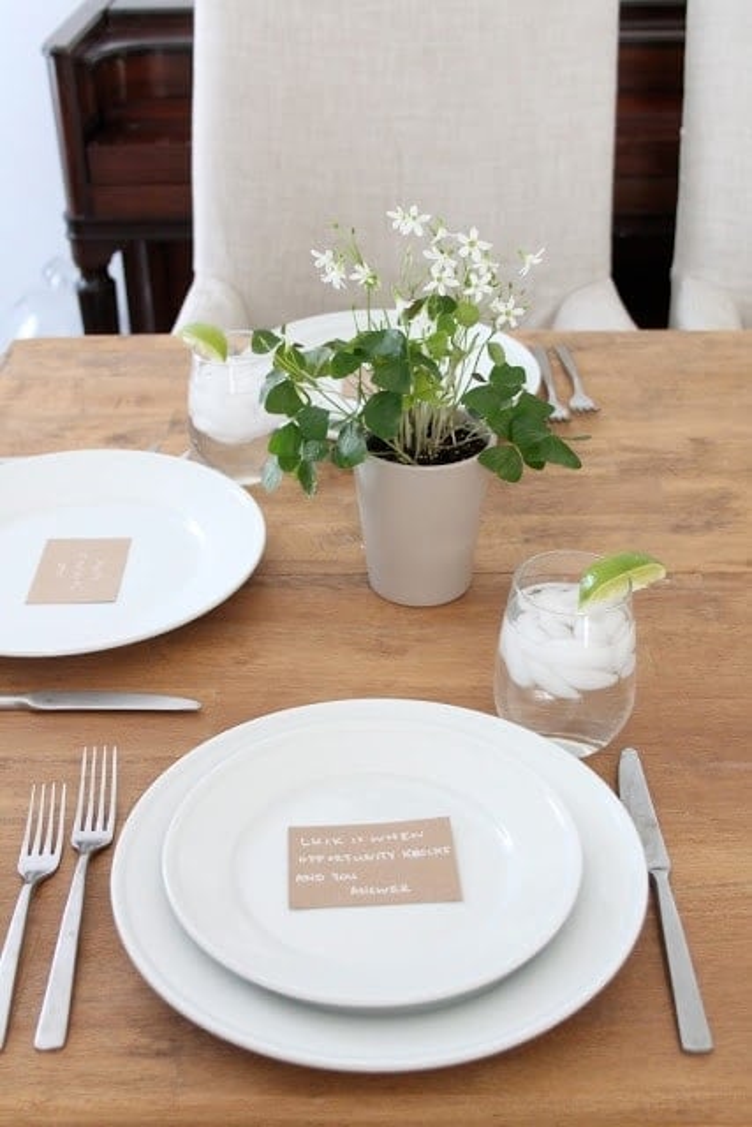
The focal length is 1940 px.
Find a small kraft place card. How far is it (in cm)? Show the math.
Pixel: (372, 863)
Edges: (287, 869), (455, 860)
Apparent size = √((455 − 287)² + (869 − 860)²) = 168 px
Physical size ≈ 8.8 cm
Distance from the camera = focal length × physical size ÷ apparent size = 1940 × 8.8 ÷ 168 = 101.6 cm
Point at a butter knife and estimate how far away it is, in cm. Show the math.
Pixel: (668, 906)
Edges: (629, 747), (700, 1050)
Apparent size = √((700 − 629)² + (1050 − 747)²) = 311 px
Physical size ≈ 16.0 cm
Distance from the camera = focal length × physical size ÷ apparent size = 1940 × 16.0 ÷ 311 = 99.8 cm
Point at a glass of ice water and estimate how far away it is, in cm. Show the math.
Pixel: (564, 655)
Edges: (546, 552), (583, 756)
Apparent size = √((583 − 546)² + (756 − 552)²) = 207 px
Physical size ≈ 11.8 cm
Distance from the camera = focal length × physical size ÷ apparent size = 1940 × 11.8 ÷ 207 = 110.6 cm
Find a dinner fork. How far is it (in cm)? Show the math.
Pixel: (69, 927)
Edges: (48, 1046), (104, 747)
Apparent size = √((104 − 48)² + (1046 − 747)²) = 304 px
Physical size ≈ 16.6 cm
Distance from the camera = focal length × physical size ÷ apparent size = 1940 × 16.6 ÷ 304 = 105.9 cm
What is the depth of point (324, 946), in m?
0.971
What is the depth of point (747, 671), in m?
1.200
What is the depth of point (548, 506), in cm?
140.5
